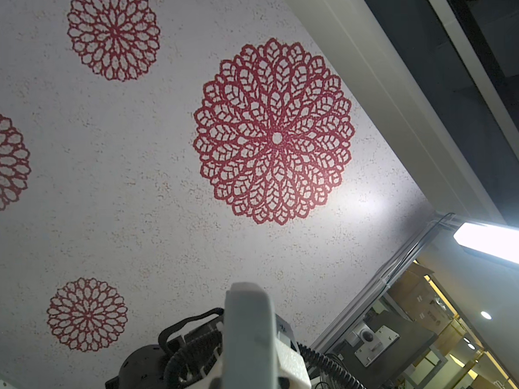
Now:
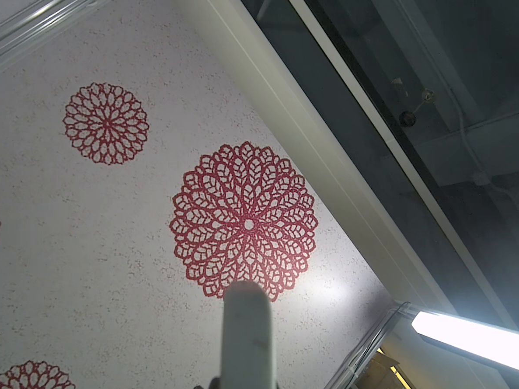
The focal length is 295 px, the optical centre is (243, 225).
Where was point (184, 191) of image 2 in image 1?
[205, 105]
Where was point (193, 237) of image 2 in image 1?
[218, 155]
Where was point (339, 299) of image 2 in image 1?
[375, 213]
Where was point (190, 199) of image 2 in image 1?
[212, 113]
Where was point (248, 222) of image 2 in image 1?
[276, 136]
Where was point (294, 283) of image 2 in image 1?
[327, 198]
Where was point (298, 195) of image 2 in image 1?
[332, 100]
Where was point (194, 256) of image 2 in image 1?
[221, 176]
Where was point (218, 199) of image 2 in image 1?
[243, 111]
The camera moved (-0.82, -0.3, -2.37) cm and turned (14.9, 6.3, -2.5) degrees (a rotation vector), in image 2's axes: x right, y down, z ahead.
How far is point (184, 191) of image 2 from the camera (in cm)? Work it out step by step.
In image 1: (205, 105)
Lens distortion: small, but non-square pixels can throw off triangulation
Estimated depth: about 68.9 cm
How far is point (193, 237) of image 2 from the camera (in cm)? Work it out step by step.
In image 1: (218, 155)
Lens distortion: small
Without the rotation = (218, 155) rotated by (-14.9, -6.3, 2.5) degrees = (187, 231)
Disparity in x = 187 - 193 = -6 px, too small to triangulate
Estimated depth: about 69.2 cm
